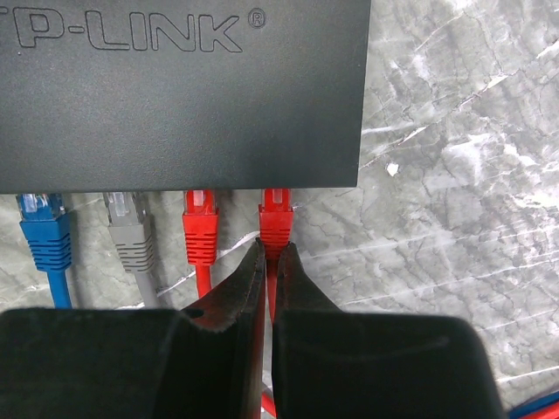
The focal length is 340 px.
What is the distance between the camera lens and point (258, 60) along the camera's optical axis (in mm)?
108

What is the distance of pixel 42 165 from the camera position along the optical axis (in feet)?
0.353

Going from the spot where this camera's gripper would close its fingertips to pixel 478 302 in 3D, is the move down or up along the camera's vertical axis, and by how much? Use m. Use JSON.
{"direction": "down", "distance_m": 0.032}

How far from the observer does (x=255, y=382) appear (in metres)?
0.085

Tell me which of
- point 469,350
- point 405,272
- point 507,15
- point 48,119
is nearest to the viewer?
point 469,350

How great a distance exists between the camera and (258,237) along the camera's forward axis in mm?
144

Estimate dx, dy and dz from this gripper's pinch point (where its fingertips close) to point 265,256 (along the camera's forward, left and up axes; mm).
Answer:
(-23, 2, 1)

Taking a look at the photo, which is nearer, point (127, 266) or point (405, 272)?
point (127, 266)

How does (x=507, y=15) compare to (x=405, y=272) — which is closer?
(x=507, y=15)

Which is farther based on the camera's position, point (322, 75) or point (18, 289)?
point (18, 289)

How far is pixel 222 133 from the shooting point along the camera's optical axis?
113mm

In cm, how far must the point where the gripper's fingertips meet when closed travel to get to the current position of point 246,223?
1.6

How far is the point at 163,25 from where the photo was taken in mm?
101

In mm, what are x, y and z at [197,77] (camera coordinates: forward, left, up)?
(107, 28, 41)

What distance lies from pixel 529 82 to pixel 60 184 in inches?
7.40

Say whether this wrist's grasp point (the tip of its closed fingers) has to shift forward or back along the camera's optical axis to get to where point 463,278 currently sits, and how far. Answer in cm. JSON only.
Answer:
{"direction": "forward", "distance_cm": 2.5}

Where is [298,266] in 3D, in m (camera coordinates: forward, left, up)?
(0.112, -0.004, -0.019)

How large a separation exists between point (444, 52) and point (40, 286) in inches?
7.76

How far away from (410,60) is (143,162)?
0.110 metres

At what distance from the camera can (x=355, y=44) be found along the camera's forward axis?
112mm

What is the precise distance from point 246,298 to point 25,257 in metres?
0.115

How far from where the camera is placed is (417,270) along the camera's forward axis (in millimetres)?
169

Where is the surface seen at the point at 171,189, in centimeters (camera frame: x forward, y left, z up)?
(11.7, 3.9, 0.6)

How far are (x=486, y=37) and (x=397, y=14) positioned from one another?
0.130 ft

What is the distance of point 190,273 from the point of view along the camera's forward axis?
0.507 feet

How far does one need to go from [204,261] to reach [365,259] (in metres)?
0.075

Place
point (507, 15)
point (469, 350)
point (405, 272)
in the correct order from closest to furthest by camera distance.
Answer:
1. point (469, 350)
2. point (507, 15)
3. point (405, 272)
